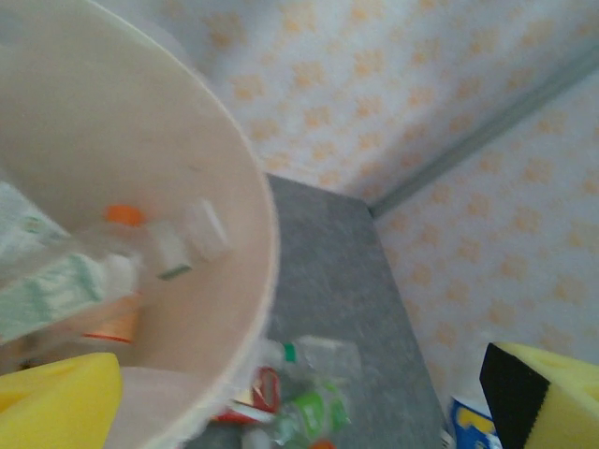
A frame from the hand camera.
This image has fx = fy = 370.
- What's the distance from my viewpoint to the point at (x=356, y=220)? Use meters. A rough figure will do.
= 0.86
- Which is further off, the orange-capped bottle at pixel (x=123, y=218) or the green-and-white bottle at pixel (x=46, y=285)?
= orange-capped bottle
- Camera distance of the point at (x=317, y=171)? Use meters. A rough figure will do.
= 0.78
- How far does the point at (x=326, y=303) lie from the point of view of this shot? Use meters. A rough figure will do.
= 0.66
